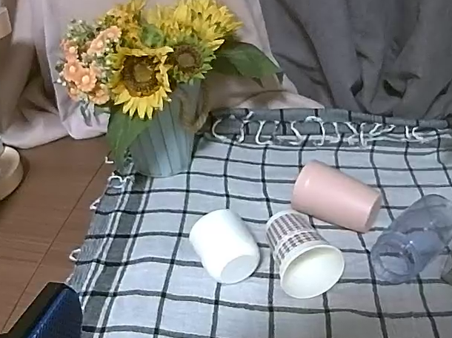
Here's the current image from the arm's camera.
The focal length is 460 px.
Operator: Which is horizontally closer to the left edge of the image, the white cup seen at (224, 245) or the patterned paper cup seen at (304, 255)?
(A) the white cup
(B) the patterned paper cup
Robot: (A)
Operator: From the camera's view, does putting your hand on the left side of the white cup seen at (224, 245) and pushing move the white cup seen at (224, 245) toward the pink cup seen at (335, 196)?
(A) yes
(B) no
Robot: (A)
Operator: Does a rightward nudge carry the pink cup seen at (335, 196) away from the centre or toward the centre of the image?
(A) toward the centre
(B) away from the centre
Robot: (B)
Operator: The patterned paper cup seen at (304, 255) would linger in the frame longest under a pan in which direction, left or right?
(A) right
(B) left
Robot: (A)
